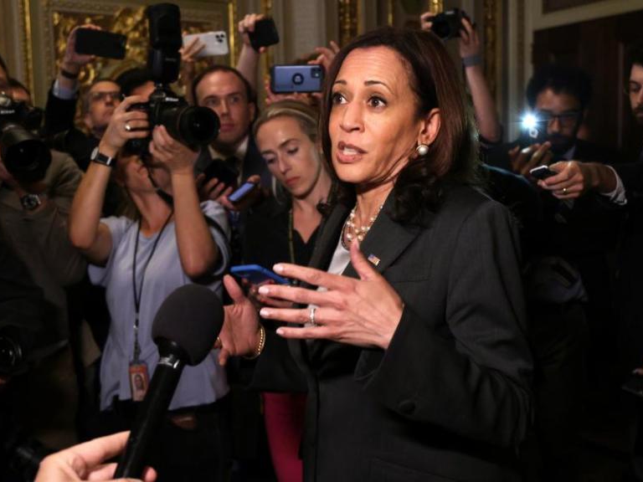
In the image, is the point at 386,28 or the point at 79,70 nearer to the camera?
the point at 386,28

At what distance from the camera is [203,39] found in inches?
133

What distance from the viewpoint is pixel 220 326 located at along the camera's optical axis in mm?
1147

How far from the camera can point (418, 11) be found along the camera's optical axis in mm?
5704

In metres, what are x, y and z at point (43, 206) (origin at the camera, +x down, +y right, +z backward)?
(-0.11, -0.90, -2.65)

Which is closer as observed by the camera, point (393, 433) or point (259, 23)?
point (393, 433)

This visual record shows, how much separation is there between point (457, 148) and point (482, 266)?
27 cm

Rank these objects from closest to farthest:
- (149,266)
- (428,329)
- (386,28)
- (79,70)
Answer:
(428,329)
(386,28)
(149,266)
(79,70)

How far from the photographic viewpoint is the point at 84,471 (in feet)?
3.25

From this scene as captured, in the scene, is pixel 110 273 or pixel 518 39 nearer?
pixel 110 273

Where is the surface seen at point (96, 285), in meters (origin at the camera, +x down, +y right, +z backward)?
(0.16, -0.83, -3.02)

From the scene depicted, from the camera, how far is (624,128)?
4.88 metres

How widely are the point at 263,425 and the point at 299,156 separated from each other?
977mm

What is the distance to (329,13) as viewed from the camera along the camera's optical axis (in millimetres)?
5457

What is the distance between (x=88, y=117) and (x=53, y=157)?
885 mm

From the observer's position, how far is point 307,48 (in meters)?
5.53

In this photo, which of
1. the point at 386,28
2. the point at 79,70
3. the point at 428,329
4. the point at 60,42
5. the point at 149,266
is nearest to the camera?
the point at 428,329

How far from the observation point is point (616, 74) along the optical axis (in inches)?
195

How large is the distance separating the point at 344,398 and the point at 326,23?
438cm

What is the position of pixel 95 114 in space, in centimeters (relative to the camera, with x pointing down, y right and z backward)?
(-57, -102, -369)

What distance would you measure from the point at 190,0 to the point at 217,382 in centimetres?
350

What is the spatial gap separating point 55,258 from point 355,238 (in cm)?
142

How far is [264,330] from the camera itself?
171 cm
